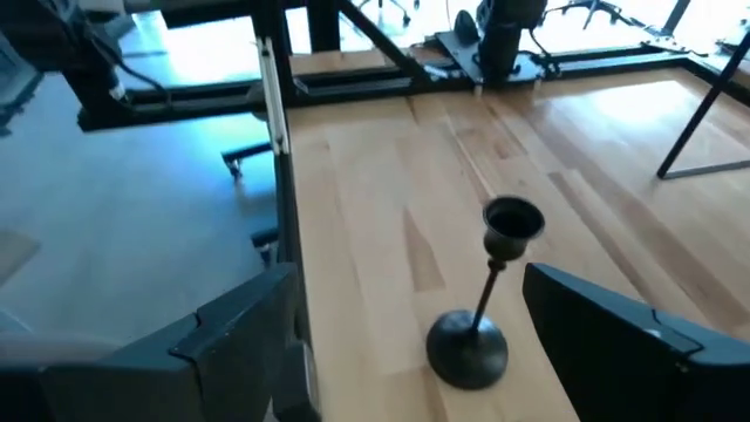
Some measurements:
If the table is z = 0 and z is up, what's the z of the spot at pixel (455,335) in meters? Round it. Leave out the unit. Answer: 0.02
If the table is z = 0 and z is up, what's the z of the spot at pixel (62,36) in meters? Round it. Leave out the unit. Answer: 0.13
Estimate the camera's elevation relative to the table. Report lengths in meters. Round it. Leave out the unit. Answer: 0.32
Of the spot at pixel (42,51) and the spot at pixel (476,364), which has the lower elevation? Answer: spot at pixel (476,364)
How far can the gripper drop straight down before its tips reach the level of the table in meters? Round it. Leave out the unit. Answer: 0.23
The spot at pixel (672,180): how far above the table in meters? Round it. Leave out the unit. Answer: 0.00
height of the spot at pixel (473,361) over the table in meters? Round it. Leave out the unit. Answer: 0.02
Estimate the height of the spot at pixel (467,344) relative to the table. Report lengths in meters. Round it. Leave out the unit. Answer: 0.02
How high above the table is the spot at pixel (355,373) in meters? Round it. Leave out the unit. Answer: 0.00
